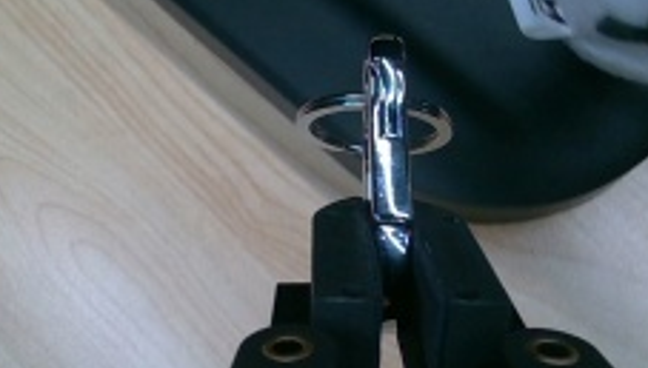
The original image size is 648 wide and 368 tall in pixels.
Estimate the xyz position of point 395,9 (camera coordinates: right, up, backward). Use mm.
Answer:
(28, 68, -248)

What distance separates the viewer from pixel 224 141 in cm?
24.3

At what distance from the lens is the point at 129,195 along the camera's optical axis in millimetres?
242

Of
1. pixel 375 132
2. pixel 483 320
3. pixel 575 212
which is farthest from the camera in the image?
pixel 575 212

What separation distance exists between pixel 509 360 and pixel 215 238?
17.6cm

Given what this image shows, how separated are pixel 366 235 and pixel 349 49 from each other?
16.5 cm

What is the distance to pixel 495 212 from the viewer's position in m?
0.210

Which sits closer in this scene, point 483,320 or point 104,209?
point 483,320

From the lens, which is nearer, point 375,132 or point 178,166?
point 375,132

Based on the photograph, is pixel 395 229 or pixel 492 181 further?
pixel 492 181

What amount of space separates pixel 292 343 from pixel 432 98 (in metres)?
0.178

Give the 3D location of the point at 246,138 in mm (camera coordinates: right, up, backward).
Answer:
(-30, 17, -243)

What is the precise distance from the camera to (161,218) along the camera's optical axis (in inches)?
9.36

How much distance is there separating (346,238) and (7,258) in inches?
7.72

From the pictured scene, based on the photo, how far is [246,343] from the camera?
0.072 m

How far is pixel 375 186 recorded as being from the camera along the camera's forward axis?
0.313 ft

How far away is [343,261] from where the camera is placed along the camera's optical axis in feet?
0.278

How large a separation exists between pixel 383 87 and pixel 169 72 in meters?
0.176

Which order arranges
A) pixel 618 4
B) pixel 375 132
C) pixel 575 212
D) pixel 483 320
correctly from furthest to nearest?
pixel 575 212
pixel 618 4
pixel 375 132
pixel 483 320

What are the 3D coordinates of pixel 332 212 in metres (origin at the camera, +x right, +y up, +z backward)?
(0.001, -0.005, -0.102)

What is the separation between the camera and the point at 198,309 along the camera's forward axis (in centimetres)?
22.7

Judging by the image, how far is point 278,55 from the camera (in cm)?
24.9

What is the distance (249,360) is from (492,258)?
0.167 m
